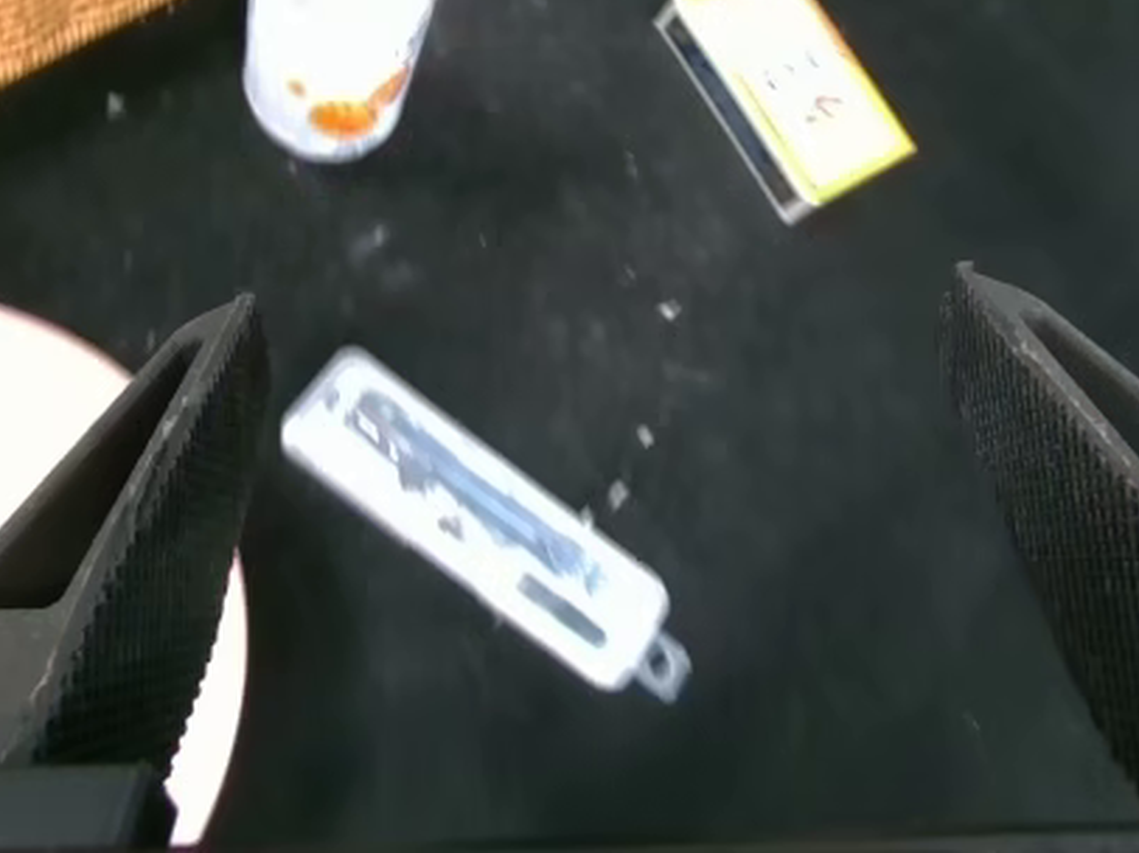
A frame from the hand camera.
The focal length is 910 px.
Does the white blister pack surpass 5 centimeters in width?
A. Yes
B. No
B
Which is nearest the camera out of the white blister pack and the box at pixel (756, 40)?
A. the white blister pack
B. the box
A
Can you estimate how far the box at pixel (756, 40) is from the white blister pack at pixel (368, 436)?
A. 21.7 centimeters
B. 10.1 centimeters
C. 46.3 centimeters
A
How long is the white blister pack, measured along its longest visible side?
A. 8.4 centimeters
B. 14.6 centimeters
B
